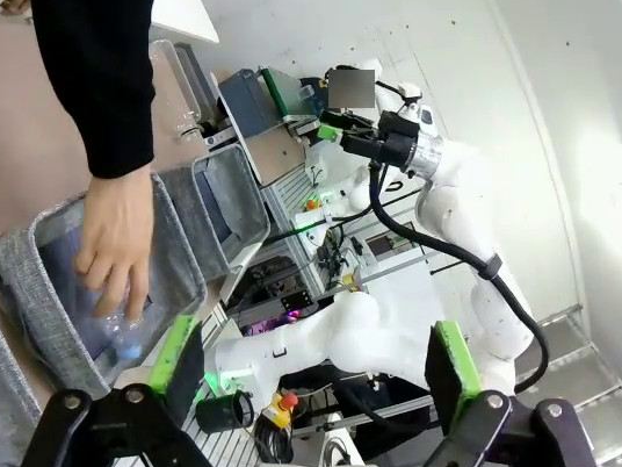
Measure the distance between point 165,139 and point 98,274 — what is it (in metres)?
0.609

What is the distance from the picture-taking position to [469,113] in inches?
142.22

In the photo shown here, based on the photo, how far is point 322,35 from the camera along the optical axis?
3.540 metres

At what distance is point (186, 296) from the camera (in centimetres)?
73.9

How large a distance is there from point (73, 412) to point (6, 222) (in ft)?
1.578

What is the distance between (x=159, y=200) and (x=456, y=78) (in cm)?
354.7

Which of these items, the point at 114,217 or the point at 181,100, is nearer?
the point at 114,217

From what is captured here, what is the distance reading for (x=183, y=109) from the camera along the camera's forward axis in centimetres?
113.0

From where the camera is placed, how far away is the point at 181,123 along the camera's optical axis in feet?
3.525

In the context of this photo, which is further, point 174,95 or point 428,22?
point 428,22

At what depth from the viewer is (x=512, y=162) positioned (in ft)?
12.066

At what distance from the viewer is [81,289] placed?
0.518 m

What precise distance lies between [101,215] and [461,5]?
3.970m

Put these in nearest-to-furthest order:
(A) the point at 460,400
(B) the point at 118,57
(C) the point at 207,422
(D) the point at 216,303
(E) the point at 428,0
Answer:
(A) the point at 460,400
(B) the point at 118,57
(C) the point at 207,422
(D) the point at 216,303
(E) the point at 428,0

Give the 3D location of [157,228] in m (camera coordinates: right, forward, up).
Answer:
(-0.273, 0.710, 0.010)

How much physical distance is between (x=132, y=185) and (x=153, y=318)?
0.308 meters

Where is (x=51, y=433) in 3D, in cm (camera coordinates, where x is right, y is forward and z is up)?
(-5.8, 7.5, -4.5)

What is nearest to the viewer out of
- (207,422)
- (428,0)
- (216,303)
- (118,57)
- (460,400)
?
(460,400)

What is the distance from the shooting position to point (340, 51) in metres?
3.572

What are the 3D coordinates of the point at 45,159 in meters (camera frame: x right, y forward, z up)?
(-0.403, 0.544, 0.114)

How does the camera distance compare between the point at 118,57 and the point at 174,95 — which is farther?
the point at 174,95

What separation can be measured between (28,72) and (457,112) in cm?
366.8

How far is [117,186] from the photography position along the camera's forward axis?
0.394m
